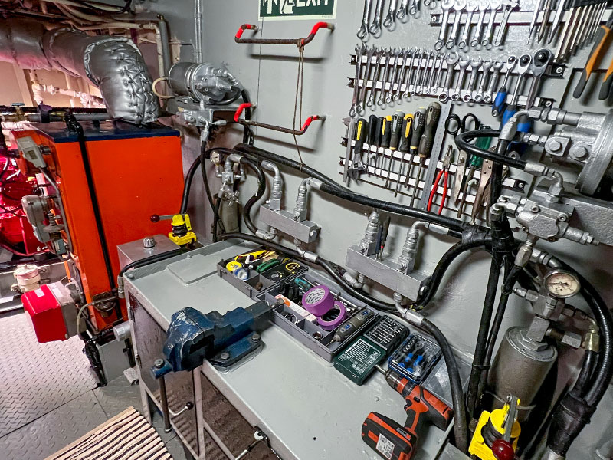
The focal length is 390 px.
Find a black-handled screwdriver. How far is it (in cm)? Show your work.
Position in the image: (427, 141)
Edges: (411, 205), (436, 102)
Apparent size = sqrt((436 - 411)**2 + (205 - 102)**2) = 106 px
True size ~ 32.2 cm
Distance = focal length * true size / apparent size = 390 * 32.2 / 106 = 118.5 cm
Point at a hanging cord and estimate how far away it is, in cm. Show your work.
Position in the image: (295, 101)
Edges: (299, 43), (301, 167)
Apparent size = sqrt((301 - 299)**2 + (167 - 43)**2) = 124 px
True size ~ 48.0 cm
Distance = focal length * true size / apparent size = 390 * 48.0 / 124 = 151.0 cm
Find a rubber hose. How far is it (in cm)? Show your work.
Position in the image: (319, 262)
Edges: (226, 233), (395, 308)
Apparent size = sqrt((395 - 226)**2 + (308 - 233)**2) = 185 px
True size ~ 72.4 cm
Distance = focal length * true size / apparent size = 390 * 72.4 / 185 = 152.6 cm
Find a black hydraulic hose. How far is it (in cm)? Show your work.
Position in the image: (93, 196)
Edges: (70, 112), (119, 316)
Apparent size = sqrt((119 - 70)**2 + (316 - 112)**2) = 210 px
True size ~ 90.6 cm
Distance = focal length * true size / apparent size = 390 * 90.6 / 210 = 168.3 cm
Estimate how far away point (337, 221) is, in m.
1.583
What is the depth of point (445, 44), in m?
1.137
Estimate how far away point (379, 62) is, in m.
1.267
